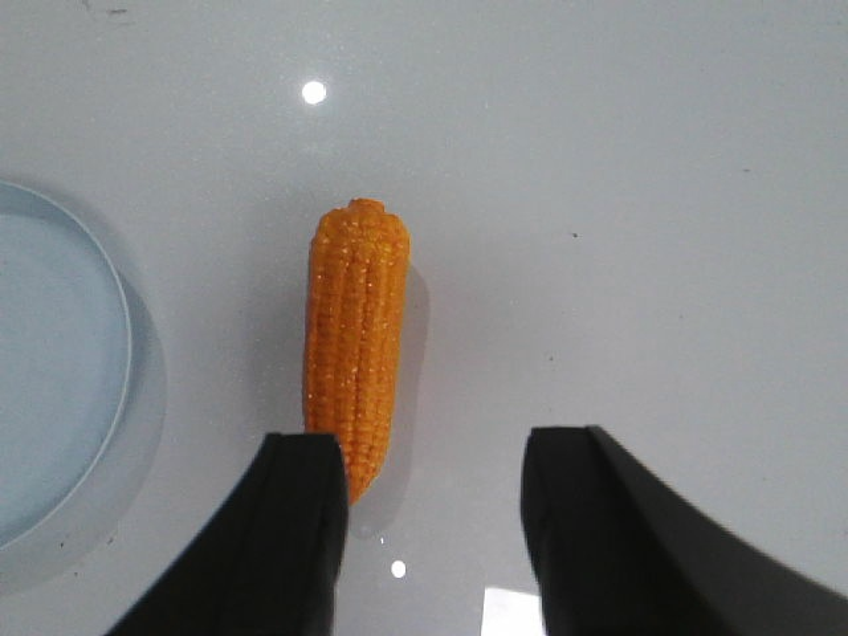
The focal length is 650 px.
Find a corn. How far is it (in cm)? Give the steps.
Location: (351, 341)
Edge pixels: (306, 349), (401, 353)
Span in pixels = sqrt((401 - 306)^2 + (353 - 349)^2) = 95 px
Physical span ≈ 4.4 cm
Depth = focal length * physical span / span in pixels = 650 * 4.4 / 95 = 30.1 cm
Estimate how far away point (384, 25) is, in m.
0.363
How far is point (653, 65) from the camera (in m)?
0.353
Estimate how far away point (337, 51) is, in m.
0.361
